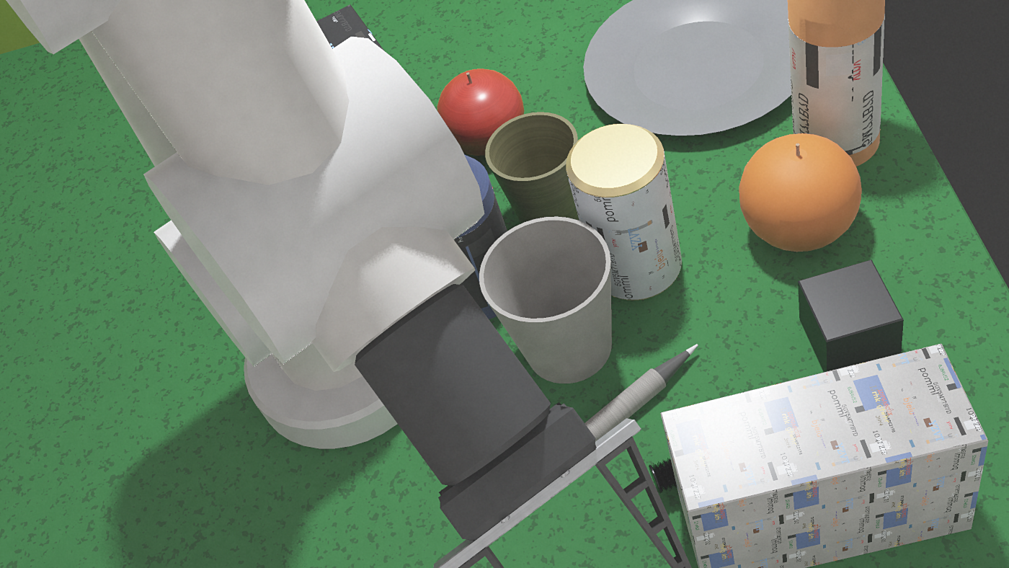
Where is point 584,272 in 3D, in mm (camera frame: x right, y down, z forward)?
(56, -8, 821)

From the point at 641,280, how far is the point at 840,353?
14.8cm

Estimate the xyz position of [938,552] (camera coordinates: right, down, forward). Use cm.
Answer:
(25.7, 15.9, 69.6)

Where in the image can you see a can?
[628,206]

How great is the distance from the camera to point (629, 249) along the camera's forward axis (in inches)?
31.75

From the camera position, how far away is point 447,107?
0.944 metres

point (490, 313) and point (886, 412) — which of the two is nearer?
point (886, 412)

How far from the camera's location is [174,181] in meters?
0.502

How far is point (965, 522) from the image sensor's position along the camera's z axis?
691 mm

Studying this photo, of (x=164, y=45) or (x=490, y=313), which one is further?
(x=490, y=313)

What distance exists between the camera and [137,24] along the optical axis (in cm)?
45.1

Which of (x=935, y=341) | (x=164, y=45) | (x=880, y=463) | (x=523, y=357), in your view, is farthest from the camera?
(x=523, y=357)

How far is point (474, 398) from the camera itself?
1.695 feet

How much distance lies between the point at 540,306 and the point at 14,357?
0.443m

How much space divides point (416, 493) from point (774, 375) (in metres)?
0.255

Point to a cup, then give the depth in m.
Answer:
(532, 157), 0.913 m

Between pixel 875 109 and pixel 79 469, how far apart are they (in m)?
0.644

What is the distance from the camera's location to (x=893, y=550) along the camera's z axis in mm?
702

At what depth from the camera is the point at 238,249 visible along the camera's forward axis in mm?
490
